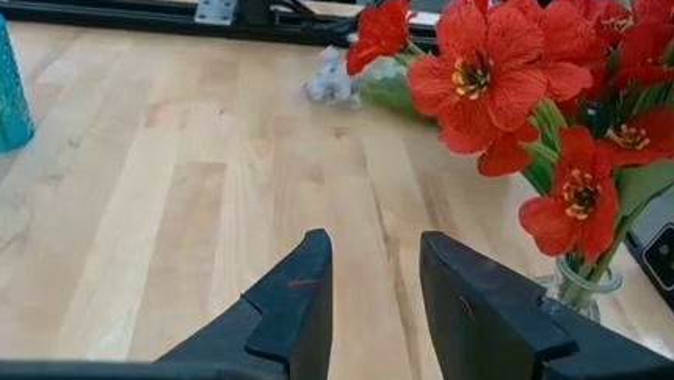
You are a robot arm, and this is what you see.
range the surface at x=290, y=38 to the surface at x=254, y=164: 295 mm
range the surface at x=637, y=146 to the surface at x=184, y=27: 651 mm
range the surface at x=580, y=208 to the surface at x=513, y=8: 76 mm
the surface at x=637, y=146 depth: 180 mm
farther from camera (the surface at x=580, y=208 vs the surface at x=290, y=38): The surface at x=290, y=38
the surface at x=184, y=27 camera range: 704 mm
closer: the surface at x=513, y=8 or the surface at x=254, y=164: The surface at x=513, y=8
